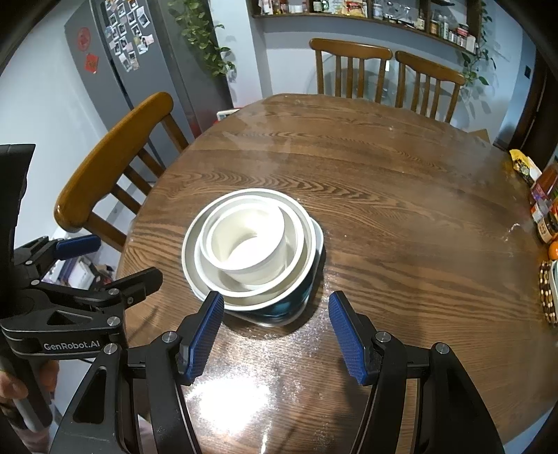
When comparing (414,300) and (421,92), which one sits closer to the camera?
(414,300)

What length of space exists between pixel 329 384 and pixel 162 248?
299mm

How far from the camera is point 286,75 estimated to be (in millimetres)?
1135

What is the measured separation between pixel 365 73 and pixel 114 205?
2043mm

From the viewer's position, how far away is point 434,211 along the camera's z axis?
0.29m

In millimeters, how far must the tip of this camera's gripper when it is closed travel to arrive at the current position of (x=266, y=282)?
74

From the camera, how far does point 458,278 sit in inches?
8.85

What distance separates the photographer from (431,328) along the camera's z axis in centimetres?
20.0

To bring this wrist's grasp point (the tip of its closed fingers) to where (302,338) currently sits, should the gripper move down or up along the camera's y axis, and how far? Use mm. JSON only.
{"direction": "down", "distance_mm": 74}

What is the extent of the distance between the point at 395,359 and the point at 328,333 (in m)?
0.17

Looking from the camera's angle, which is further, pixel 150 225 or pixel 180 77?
pixel 180 77

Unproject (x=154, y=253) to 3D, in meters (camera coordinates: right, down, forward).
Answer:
(-0.193, 0.023, 0.301)

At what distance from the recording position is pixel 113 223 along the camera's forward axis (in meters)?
1.40

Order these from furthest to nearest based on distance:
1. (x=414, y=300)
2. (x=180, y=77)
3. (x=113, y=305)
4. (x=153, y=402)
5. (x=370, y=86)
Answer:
(x=370, y=86), (x=180, y=77), (x=414, y=300), (x=113, y=305), (x=153, y=402)

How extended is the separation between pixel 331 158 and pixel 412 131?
0.27 meters

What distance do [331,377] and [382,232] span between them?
0.20 metres

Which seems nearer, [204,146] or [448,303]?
[448,303]

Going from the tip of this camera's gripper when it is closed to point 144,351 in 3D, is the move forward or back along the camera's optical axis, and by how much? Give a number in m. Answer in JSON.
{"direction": "back", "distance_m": 0.061}

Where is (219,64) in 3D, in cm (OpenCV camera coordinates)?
(-34.2, -103.2, 92.8)

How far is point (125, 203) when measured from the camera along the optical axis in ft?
1.33

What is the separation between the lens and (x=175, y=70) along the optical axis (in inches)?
29.00

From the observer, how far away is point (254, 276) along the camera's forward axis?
191 mm

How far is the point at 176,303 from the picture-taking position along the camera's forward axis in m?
0.26

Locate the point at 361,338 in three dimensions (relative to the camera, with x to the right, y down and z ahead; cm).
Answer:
(3.5, 4.2, 7.8)

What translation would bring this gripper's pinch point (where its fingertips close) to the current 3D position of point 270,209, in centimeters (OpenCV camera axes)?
(-0.7, -6.6, 8.3)

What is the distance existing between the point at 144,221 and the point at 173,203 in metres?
0.07

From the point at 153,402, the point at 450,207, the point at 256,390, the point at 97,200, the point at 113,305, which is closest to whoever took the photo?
the point at 153,402
